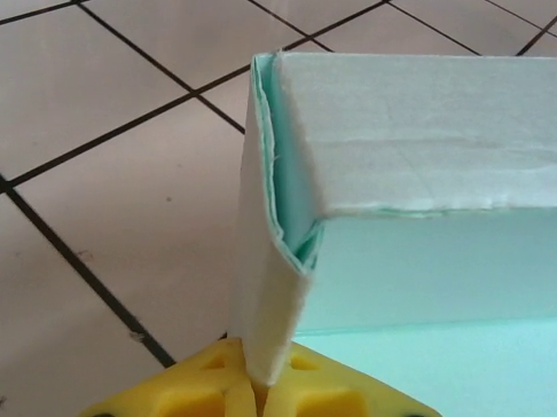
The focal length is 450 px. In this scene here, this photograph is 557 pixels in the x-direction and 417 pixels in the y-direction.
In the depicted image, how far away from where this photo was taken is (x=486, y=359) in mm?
158

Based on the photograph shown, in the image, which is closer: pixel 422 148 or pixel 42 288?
pixel 422 148

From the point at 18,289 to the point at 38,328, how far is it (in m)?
0.016

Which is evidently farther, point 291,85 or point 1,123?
point 1,123

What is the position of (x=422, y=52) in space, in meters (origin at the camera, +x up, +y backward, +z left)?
(0.106, -0.310, -0.097)

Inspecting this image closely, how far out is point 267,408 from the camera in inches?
2.61

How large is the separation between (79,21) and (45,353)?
18.6 centimetres

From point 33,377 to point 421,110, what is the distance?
0.128m

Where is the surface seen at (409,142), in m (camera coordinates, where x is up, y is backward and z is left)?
(0.009, -0.064, -0.018)

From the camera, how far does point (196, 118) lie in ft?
0.704

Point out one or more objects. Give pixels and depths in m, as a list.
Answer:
- paper box [279, 268]: 0.058 m

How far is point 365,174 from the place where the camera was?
0.191ft

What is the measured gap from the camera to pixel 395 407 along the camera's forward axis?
0.068m

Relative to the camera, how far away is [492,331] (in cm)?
16.2

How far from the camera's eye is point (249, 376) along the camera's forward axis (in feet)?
0.249

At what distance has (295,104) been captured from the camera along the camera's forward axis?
0.066 m

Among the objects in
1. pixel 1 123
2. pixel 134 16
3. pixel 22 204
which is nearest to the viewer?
pixel 22 204

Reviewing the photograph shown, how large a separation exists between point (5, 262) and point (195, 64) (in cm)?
14.3
